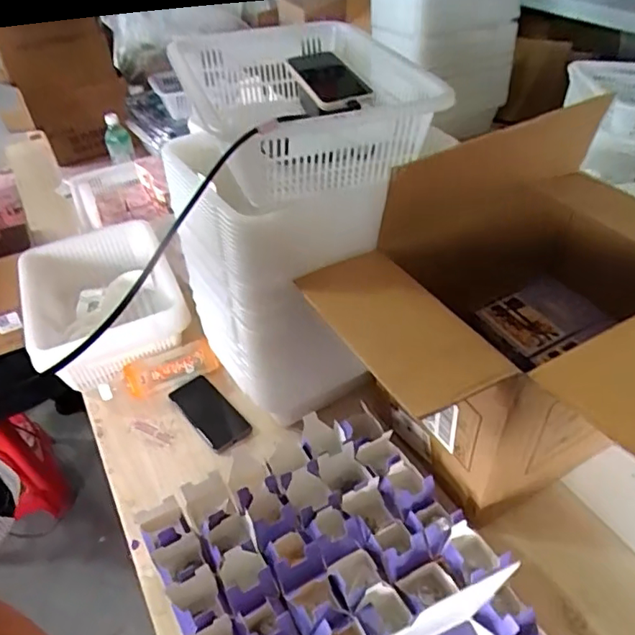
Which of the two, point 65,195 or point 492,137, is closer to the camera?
point 492,137

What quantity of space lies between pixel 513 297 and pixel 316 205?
17.66 inches

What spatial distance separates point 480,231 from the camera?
775 millimetres

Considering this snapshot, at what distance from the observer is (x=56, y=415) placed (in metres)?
1.913

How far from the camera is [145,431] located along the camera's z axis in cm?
94.5

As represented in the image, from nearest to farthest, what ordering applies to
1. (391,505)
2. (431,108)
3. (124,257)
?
(431,108) < (391,505) < (124,257)

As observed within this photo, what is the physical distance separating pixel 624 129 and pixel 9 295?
1.328 metres

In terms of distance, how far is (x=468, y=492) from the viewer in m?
0.750

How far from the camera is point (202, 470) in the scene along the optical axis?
0.874 metres

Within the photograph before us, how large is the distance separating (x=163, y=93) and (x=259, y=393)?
1.021m

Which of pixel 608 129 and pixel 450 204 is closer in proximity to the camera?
pixel 450 204

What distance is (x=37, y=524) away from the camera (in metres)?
1.549

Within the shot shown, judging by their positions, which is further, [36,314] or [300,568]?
[36,314]

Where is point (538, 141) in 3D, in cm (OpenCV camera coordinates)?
(32.1, -25.6, 79.9)

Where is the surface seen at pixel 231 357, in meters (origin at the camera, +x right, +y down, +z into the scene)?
(-0.131, 0.062, 0.840)

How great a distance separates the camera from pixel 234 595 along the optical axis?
2.160ft

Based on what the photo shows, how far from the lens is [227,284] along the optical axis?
70.8 centimetres

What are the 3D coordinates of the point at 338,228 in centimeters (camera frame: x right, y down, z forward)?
(2.5, -10.7, 65.9)

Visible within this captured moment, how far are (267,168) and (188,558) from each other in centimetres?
51.0

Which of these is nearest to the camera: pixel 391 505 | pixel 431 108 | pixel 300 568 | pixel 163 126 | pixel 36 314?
pixel 431 108

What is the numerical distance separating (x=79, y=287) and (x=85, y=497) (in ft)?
3.078

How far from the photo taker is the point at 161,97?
4.866ft
